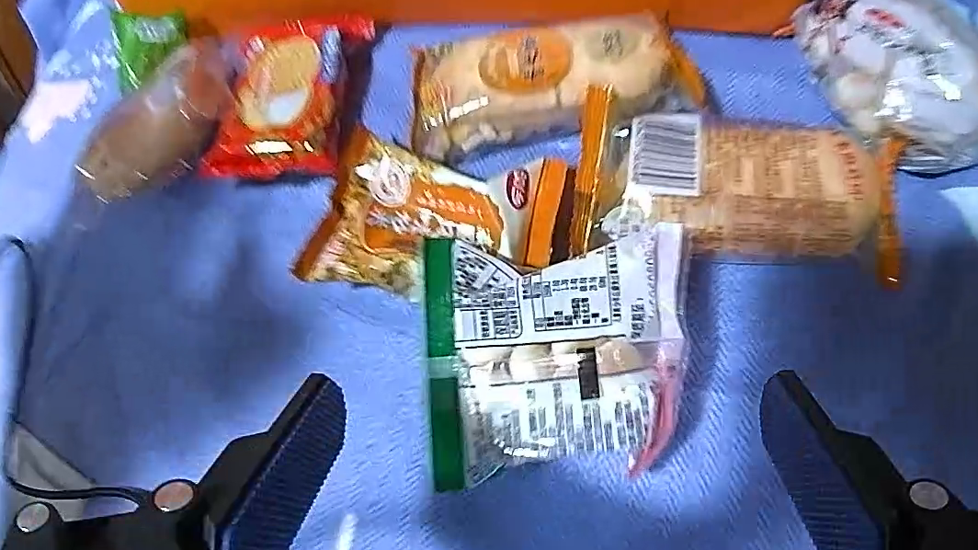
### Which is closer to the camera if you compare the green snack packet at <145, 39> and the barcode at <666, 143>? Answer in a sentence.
The barcode is closer.

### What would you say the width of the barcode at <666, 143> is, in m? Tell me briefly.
Somewhere near 0.02 meters.

